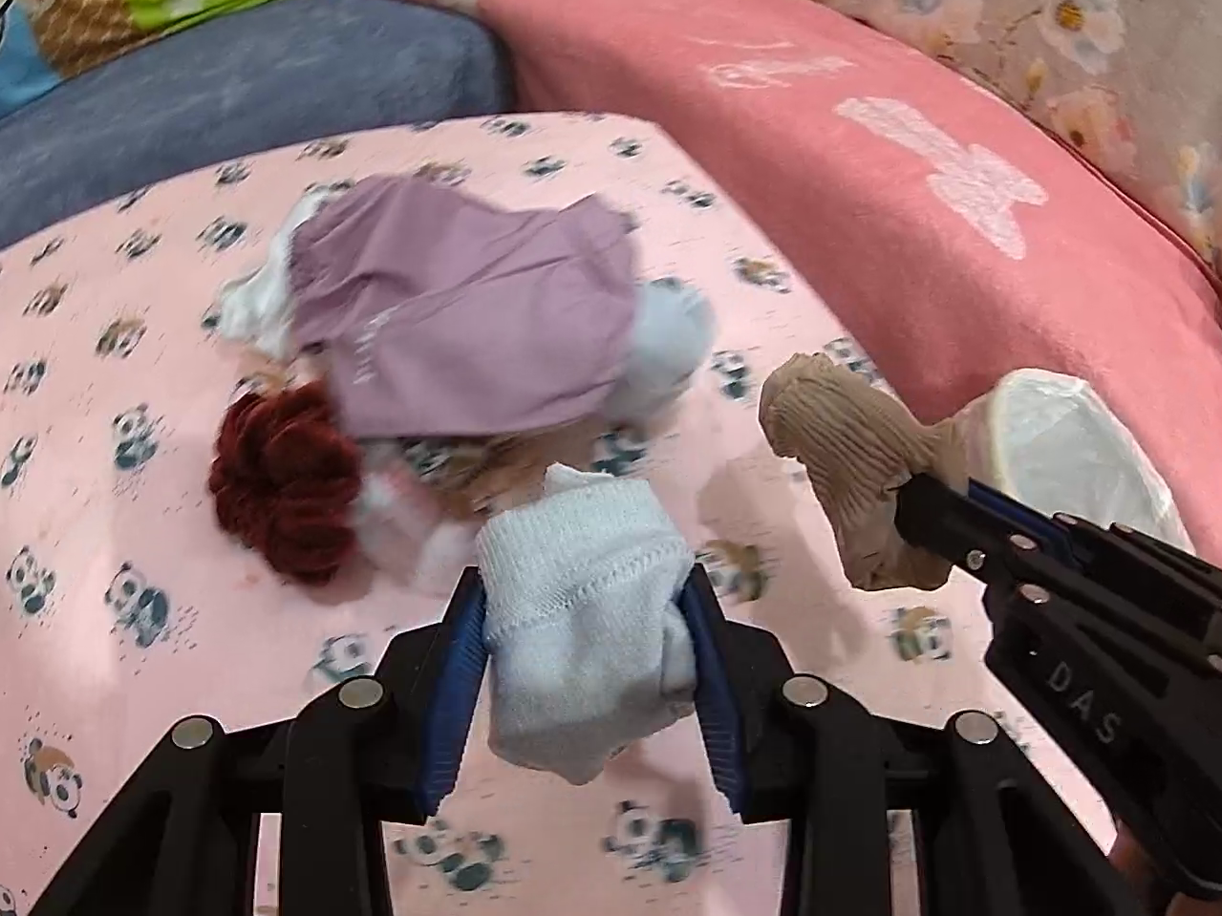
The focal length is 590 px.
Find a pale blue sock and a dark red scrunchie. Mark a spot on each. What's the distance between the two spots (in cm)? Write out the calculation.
Pale blue sock: at (584, 647), depth: about 9.8 cm
Dark red scrunchie: at (287, 485), depth: about 17.4 cm
Difference in the image plane: about 10.0 cm
Depth difference = 17.4 - 9.8 = 7.6 cm
Straight-line distance = sqrt(difference in the image plane^2 + depth difference^2) = sqrt(10.0^2 + 7.6^2) = 12.6 cm
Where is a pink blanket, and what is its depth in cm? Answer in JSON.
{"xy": [859, 168], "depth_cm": 39.6}
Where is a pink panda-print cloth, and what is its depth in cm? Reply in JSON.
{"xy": [96, 397], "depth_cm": 22.4}
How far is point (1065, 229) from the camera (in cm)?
44.3
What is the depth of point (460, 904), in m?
0.146
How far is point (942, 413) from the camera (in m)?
0.433
